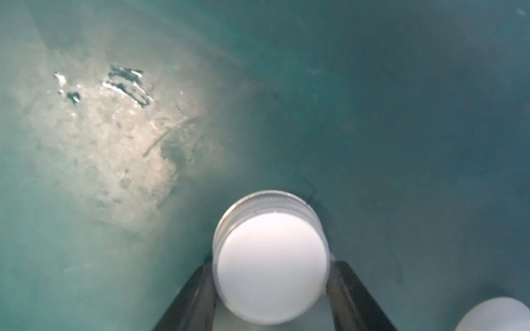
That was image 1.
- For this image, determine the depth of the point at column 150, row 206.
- 93 mm
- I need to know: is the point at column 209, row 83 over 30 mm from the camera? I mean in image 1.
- yes
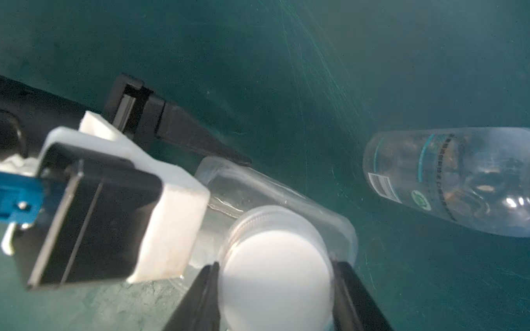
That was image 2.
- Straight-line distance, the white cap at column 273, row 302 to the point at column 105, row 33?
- 259 mm
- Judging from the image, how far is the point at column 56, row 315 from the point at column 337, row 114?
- 306 mm
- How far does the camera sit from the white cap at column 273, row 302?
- 91 mm
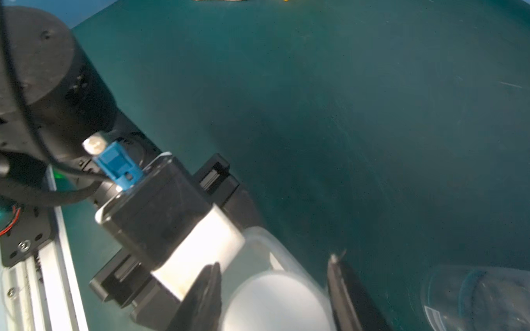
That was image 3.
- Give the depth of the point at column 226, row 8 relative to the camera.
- 465 mm
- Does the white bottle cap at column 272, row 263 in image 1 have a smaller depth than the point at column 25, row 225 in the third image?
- yes
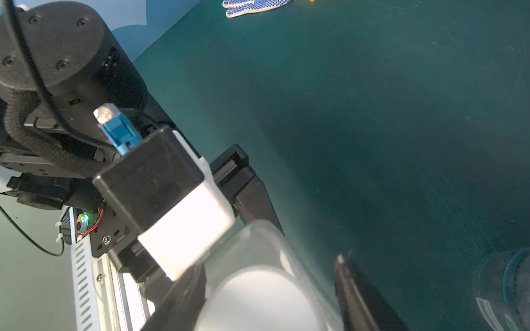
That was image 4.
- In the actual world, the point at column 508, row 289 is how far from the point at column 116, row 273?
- 457 mm
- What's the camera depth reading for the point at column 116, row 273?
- 418 mm
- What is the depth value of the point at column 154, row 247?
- 111 mm
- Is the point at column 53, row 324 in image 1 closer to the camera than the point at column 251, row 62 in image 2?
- yes
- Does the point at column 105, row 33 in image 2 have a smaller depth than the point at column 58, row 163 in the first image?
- no
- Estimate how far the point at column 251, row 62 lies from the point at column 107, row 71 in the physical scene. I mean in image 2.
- 135 mm
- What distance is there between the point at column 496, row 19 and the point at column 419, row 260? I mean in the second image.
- 281 mm
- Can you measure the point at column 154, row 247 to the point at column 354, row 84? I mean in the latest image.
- 347 mm
